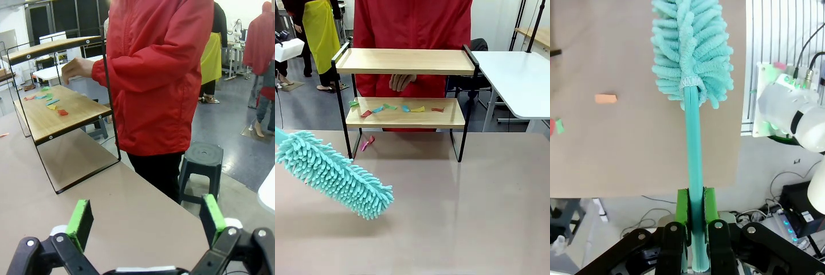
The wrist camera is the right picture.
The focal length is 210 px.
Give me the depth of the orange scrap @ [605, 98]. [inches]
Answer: approximately 16.6 inches
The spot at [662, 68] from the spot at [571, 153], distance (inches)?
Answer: approximately 17.5 inches
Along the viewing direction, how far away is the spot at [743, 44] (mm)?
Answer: approximately 403 millimeters
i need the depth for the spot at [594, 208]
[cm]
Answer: approximately 170.6 centimeters
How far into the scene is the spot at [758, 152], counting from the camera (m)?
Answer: approximately 1.623 meters
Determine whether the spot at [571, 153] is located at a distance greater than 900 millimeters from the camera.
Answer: no
